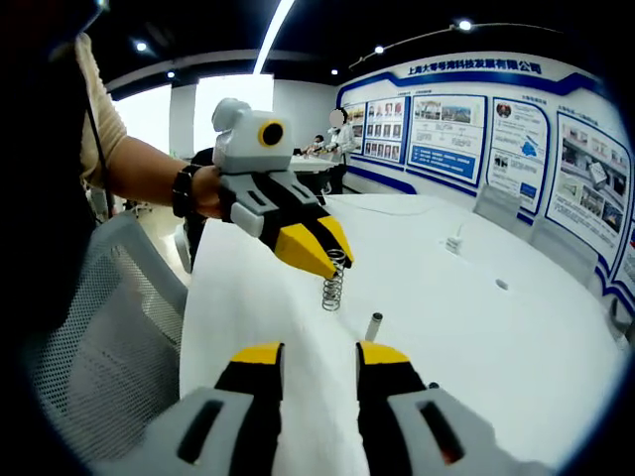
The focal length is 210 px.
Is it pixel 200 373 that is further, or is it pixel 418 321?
pixel 418 321

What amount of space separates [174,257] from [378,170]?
3.232 meters

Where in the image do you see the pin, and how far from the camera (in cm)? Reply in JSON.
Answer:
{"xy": [375, 326], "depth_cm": 20.0}

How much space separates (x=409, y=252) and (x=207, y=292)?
41.3cm

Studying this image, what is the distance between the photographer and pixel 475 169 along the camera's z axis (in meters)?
1.649

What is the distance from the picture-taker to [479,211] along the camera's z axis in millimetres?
1498

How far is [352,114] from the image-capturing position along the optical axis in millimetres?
3647

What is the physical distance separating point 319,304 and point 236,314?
0.388 ft

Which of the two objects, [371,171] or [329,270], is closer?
[329,270]

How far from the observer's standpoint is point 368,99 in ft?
10.012

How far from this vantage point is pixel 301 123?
407.6cm

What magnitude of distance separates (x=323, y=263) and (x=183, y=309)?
0.280m

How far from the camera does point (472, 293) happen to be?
0.317m

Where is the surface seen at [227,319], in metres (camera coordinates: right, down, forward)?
(-0.124, 0.099, 0.247)

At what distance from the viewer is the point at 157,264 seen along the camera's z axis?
0.790ft

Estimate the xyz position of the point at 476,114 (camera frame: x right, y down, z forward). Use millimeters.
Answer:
(1634, -1375, 1399)

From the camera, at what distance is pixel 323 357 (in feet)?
0.698

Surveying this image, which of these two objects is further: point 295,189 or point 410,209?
point 410,209

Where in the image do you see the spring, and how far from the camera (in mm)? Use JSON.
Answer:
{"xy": [334, 281], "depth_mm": 157}
